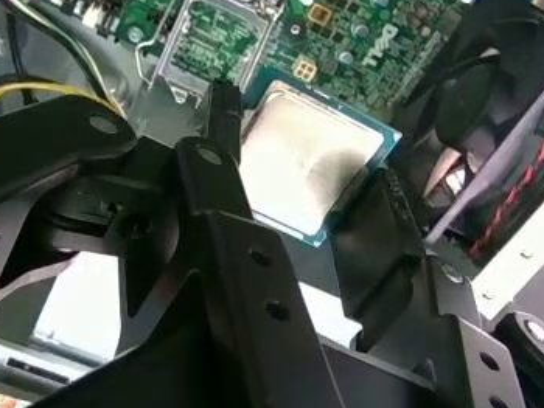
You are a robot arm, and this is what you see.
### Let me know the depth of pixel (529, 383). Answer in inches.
Its depth is about 4.4 in.

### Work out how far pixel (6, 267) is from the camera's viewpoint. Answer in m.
I'd estimate 0.097 m.

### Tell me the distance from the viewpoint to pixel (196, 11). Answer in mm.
Pixel (196, 11) sits about 330 mm away.

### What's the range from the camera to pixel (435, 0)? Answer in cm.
The camera is 33.1 cm from pixel (435, 0).

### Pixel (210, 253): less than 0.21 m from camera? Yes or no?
Yes.

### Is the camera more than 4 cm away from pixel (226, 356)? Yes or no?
Yes.

